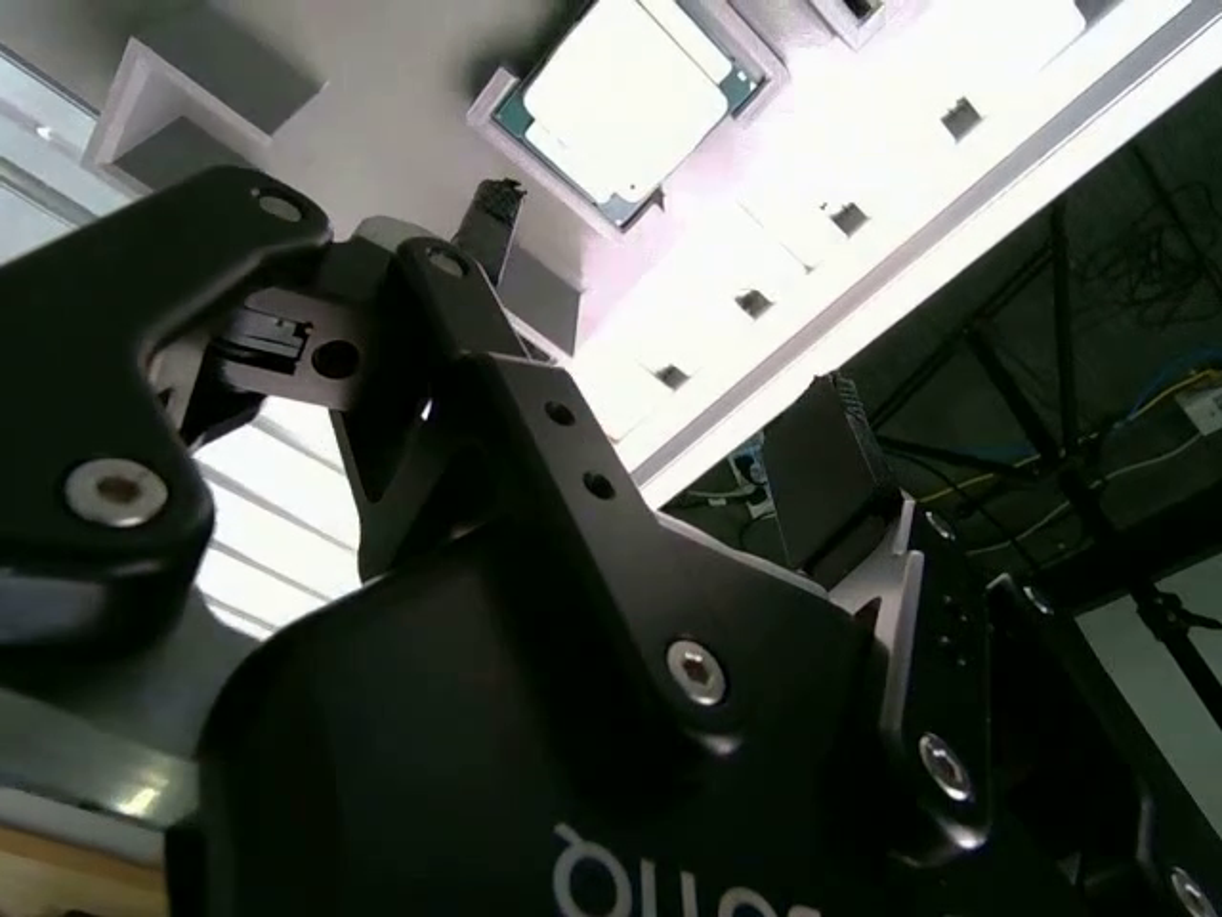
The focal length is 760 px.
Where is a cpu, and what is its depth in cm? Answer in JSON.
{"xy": [623, 88], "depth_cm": 19.2}
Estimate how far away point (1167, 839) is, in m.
0.091
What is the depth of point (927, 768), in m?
0.074
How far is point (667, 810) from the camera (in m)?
0.065
